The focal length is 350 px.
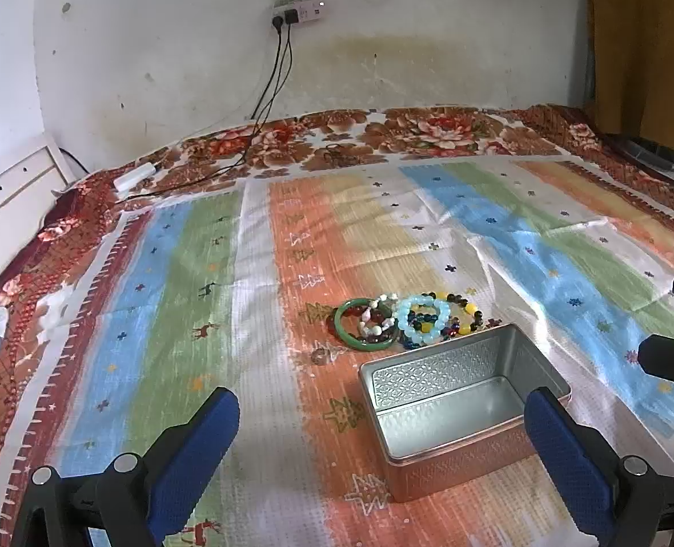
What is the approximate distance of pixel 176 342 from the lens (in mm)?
394

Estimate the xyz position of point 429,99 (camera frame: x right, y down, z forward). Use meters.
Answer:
(0.308, -0.624, 1.107)

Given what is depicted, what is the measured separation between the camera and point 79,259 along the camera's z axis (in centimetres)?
62.2

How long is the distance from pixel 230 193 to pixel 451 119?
2.383 feet

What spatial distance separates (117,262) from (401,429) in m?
0.596

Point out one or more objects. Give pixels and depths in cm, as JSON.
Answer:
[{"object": "floral bedspread", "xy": [421, 132], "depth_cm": 100.5}]

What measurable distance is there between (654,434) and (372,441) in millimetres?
274

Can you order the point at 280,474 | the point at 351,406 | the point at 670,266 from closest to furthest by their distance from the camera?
the point at 280,474
the point at 351,406
the point at 670,266

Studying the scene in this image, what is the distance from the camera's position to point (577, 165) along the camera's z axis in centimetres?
87.1

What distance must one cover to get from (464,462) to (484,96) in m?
1.290

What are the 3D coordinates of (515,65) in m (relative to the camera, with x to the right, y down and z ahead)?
(0.646, -0.815, 1.042)

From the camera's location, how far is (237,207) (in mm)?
713

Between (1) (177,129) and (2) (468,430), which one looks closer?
(2) (468,430)

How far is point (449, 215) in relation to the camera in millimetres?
599

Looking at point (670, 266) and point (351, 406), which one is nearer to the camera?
point (351, 406)

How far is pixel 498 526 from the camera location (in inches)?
7.20

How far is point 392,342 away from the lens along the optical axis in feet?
1.212

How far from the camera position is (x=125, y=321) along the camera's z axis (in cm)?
43.7
